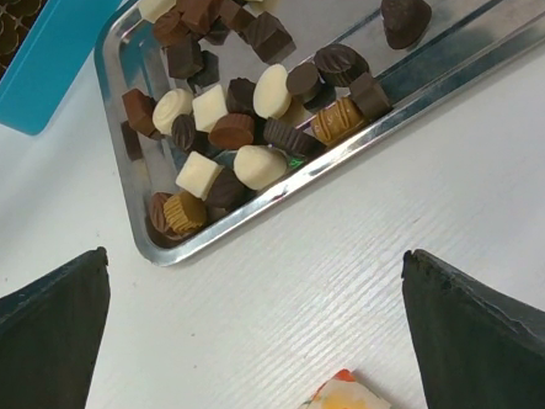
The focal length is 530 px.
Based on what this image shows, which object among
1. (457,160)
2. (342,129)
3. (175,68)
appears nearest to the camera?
(457,160)

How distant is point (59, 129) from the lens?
0.505 metres

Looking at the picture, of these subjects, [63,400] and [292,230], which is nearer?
[63,400]

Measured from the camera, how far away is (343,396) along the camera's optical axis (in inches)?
10.87

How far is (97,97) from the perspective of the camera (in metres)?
0.485

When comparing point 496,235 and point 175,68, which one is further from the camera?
point 175,68

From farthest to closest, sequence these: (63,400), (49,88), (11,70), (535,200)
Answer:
(49,88), (11,70), (535,200), (63,400)

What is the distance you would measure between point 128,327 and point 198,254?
0.081m

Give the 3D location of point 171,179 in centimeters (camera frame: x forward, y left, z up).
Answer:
(40.9, 7.8, 2.0)

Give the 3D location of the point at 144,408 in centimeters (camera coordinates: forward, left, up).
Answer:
(36.8, 8.9, -14.2)

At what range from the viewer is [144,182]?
41.9cm

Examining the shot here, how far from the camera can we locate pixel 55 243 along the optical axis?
46.5cm

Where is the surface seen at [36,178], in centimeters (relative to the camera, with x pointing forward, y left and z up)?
(50.4, 22.7, 2.5)

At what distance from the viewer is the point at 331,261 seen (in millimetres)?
323

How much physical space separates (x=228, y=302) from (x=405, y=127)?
0.523ft

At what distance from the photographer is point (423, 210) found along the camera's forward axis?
0.302 m

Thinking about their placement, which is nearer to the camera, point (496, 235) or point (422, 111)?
point (496, 235)

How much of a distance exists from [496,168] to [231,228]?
0.549 ft

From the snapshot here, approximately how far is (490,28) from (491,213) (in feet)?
0.360

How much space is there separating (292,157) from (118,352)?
0.194m

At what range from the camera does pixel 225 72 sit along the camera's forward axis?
0.408m

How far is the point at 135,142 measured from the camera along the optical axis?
17.22 inches

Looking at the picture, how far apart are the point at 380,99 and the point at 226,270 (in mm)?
150
